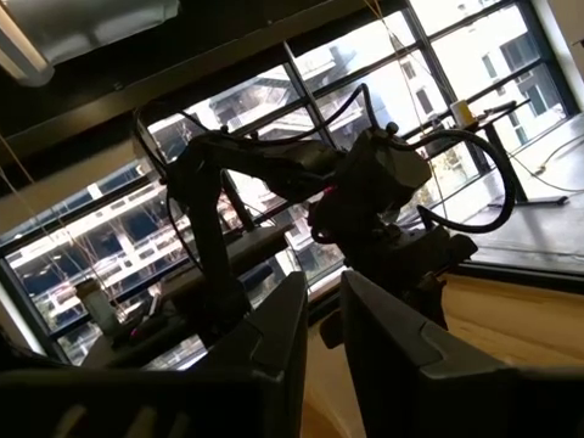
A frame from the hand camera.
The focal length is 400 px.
Depth to the point at x=445, y=305, please. In feet, please. Roughly is fine.
2 ft.
What's the depth of the point at x=459, y=274 in this frame, in feet? Roughly is fine.
2 ft.
Which has the larger distance to the camera, the point at x=145, y=366 or the point at x=178, y=83?
The point at x=178, y=83.
Length of the straight line joining the point at x=459, y=274 and the point at x=178, y=83, in feet? Roughly is fine.
10 ft.
Please give distance of the point at x=162, y=259 from the point at x=445, y=305. In feet, please. Roughly is fine.
10 ft.
